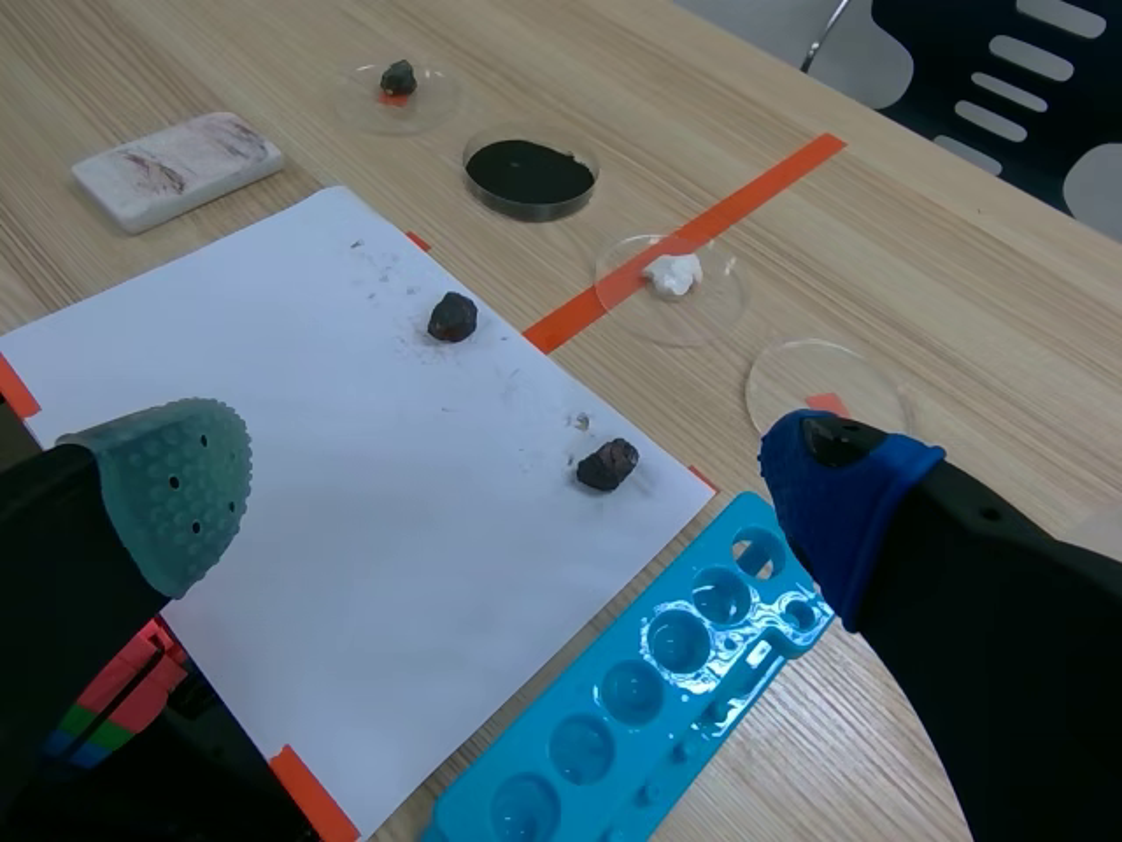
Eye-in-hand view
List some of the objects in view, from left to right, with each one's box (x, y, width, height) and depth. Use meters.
- orange tape strip: [0, 354, 40, 65]; 0.316 m
- white paper sheet: [0, 188, 712, 647]; 0.311 m
- white marble block: [72, 112, 212, 121]; 0.386 m
- orange tape strip: [268, 746, 91, 96]; 0.237 m
- petri dish: [335, 56, 126, 79]; 0.478 m
- black rock: [380, 60, 37, 36]; 0.476 m
- blue plastic tube rack: [423, 493, 410, 349]; 0.196 m
- black rock: [428, 291, 49, 51]; 0.354 m
- petri dish: [463, 123, 137, 100]; 0.451 m
- black powder: [466, 139, 130, 82]; 0.445 m
- orange tape strip: [524, 133, 323, 220]; 0.382 m
- black rock: [577, 439, 63, 52]; 0.311 m
- petri dish: [594, 233, 155, 114]; 0.402 m
- petri dish: [745, 339, 167, 94]; 0.377 m
- orange tape strip: [805, 393, 45, 24]; 0.370 m
- black chair: [873, 0, 249, 212]; 0.947 m

